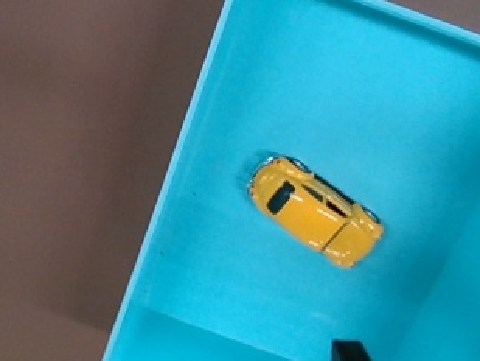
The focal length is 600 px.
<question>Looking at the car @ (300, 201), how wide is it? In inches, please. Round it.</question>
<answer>2 in, roughly.</answer>
